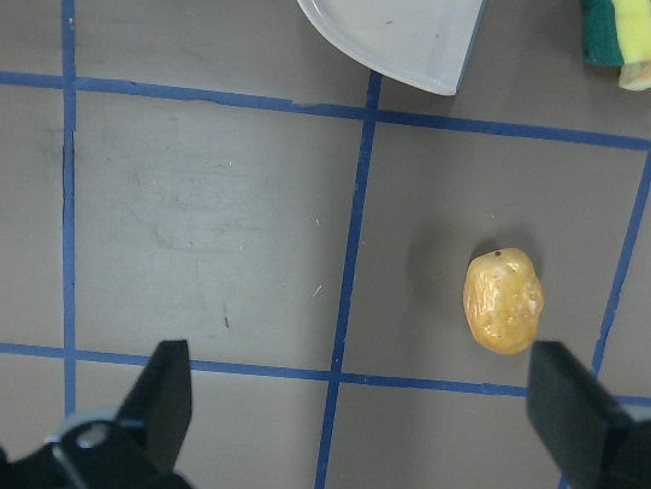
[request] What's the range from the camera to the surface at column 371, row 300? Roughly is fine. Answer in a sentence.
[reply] It's about 483mm away.
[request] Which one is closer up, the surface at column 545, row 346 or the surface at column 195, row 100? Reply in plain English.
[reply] The surface at column 545, row 346, by the look of it.
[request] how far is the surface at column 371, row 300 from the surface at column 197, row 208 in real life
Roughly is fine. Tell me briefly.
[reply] About 166mm.
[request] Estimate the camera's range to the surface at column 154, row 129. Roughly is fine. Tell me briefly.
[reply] About 438mm.
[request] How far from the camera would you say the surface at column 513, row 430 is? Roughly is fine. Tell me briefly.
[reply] Estimated at 520mm.
